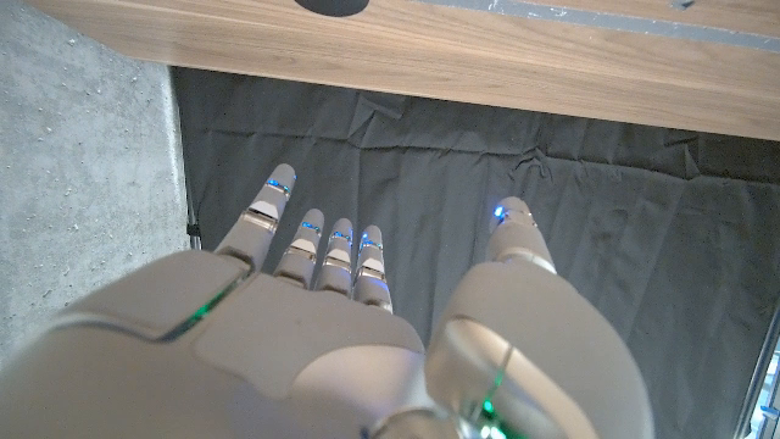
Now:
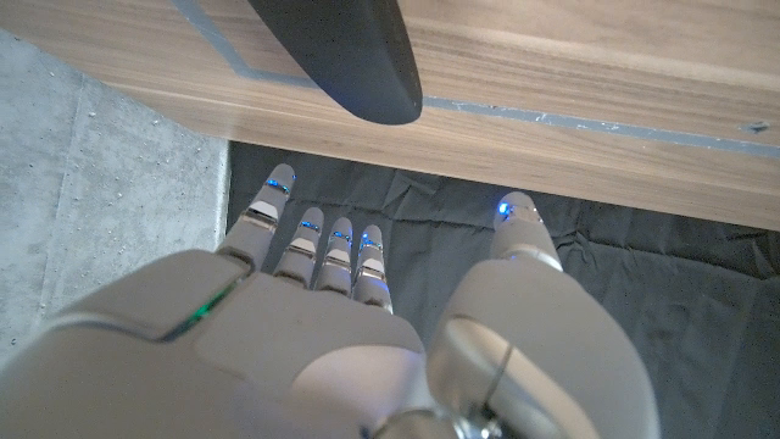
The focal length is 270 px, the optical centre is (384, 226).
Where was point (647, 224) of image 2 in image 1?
[599, 136]
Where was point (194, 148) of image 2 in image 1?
[128, 76]
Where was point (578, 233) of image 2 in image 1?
[537, 149]
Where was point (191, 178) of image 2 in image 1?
[133, 113]
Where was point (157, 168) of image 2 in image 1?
[88, 100]
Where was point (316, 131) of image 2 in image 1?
[264, 42]
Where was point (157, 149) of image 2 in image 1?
[83, 76]
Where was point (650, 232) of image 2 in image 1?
[600, 143]
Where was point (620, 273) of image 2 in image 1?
[573, 185]
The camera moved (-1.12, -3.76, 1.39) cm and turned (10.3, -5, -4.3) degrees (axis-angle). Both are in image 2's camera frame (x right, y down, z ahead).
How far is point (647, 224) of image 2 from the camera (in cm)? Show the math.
Same point in image 1: (599, 136)
Lens distortion: small, but non-square pixels can throw off triangulation
Depth by eye ~ 57.9 cm
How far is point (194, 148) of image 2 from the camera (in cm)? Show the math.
Same point in image 1: (128, 76)
Lens distortion: small, but non-square pixels can throw off triangulation
Depth by eye ~ 51.7 cm
